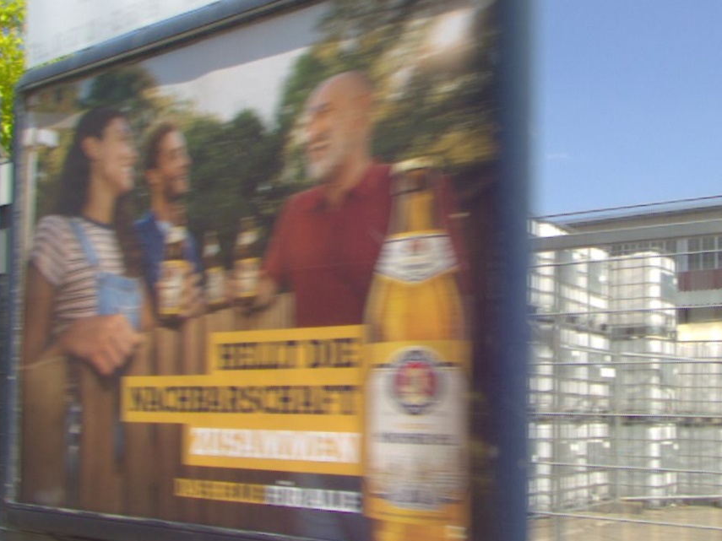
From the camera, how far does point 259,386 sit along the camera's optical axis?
4.30 metres

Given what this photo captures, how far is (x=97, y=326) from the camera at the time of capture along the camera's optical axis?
5157 millimetres

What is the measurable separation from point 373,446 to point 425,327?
1.93 ft

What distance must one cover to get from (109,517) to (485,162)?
292 centimetres

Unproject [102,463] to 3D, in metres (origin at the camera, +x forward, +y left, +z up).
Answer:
(4.98, 1.50, -1.10)

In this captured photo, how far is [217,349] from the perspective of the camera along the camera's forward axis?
14.9 feet

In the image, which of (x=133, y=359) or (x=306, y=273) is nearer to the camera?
(x=306, y=273)

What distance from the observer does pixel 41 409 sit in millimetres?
5433

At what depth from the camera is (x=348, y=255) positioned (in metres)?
3.99

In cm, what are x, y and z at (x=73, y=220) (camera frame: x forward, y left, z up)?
(545, 175, 27)

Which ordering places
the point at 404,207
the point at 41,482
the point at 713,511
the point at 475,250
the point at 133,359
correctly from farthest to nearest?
1. the point at 713,511
2. the point at 41,482
3. the point at 133,359
4. the point at 404,207
5. the point at 475,250

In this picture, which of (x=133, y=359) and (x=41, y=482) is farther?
(x=41, y=482)

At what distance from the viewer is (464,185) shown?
3.59m

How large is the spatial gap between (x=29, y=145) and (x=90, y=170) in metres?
0.73

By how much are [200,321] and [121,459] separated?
97 centimetres

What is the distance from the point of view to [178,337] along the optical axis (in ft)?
15.4

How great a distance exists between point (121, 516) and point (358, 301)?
1989 millimetres

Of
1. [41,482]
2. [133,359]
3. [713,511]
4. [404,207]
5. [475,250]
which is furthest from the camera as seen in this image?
[713,511]

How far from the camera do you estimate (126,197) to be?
16.8 feet

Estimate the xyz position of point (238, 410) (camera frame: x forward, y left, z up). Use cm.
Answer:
(437, 63, -70)

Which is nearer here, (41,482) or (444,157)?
(444,157)

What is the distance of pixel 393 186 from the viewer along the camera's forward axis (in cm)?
387

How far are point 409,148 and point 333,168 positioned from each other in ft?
1.40
